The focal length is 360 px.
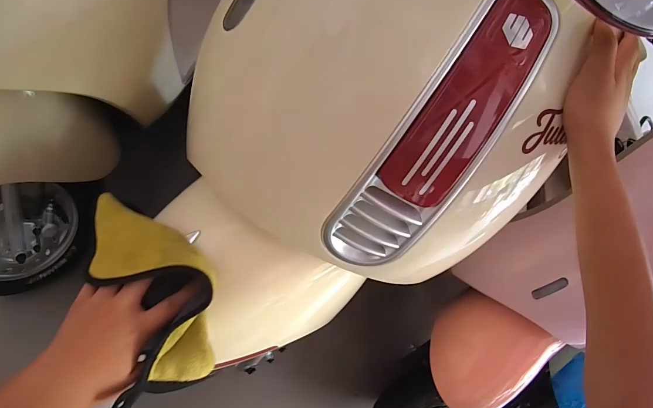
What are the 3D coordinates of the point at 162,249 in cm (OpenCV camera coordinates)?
(-15.1, 3.9, 30.8)

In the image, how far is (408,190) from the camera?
0.880 ft

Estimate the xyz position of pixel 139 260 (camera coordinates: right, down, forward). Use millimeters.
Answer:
(-171, 48, 296)

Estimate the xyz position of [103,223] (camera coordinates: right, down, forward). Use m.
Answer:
(-0.244, 0.013, 0.344)

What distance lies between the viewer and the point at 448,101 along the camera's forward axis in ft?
0.764

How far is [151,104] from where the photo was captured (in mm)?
516

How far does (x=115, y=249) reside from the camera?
31.0 centimetres

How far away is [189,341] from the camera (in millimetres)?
292

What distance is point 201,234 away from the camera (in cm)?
36.0

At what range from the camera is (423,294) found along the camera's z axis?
0.937 m

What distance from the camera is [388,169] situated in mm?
262

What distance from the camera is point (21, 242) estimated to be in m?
0.434
